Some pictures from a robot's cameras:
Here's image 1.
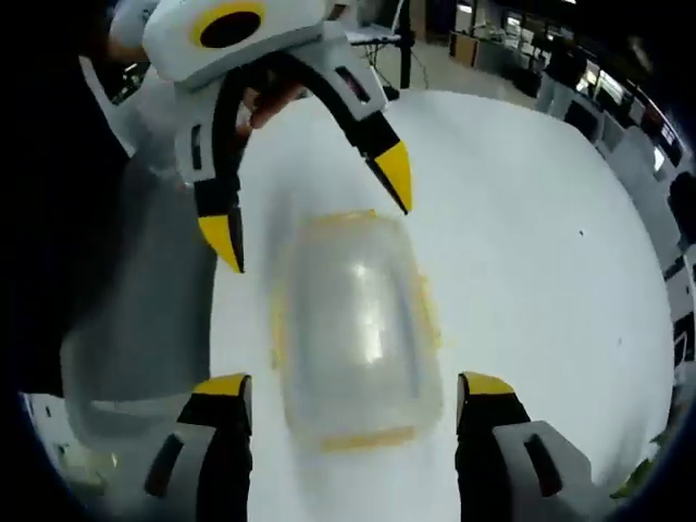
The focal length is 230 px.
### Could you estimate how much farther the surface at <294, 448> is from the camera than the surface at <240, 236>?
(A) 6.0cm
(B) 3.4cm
B

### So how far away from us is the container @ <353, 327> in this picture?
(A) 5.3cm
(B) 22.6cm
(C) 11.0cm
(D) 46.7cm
B

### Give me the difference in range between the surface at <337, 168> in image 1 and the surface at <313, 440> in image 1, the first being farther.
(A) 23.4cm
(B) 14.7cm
B

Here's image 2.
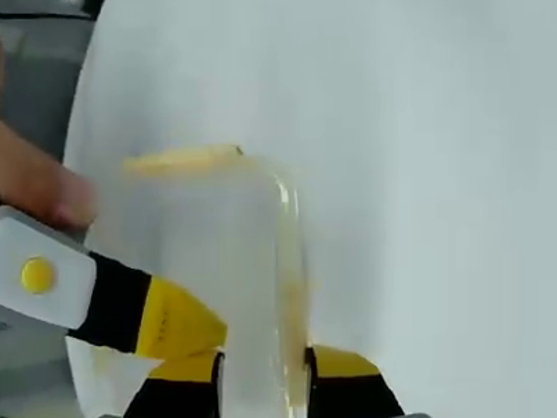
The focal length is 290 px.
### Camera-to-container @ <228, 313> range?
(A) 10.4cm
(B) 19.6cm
B

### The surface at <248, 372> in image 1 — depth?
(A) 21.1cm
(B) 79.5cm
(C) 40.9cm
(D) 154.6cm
A

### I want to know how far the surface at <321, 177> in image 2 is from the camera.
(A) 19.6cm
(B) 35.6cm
A

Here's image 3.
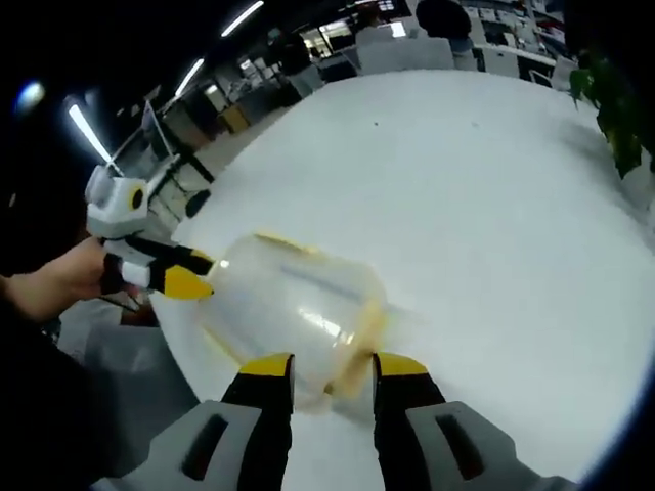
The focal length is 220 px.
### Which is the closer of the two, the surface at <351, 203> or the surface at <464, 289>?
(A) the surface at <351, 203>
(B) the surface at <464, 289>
B

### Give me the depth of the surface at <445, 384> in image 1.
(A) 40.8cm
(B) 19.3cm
B

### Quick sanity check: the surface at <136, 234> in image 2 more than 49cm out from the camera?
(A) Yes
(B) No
B

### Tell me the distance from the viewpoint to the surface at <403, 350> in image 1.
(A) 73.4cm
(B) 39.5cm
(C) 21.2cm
C

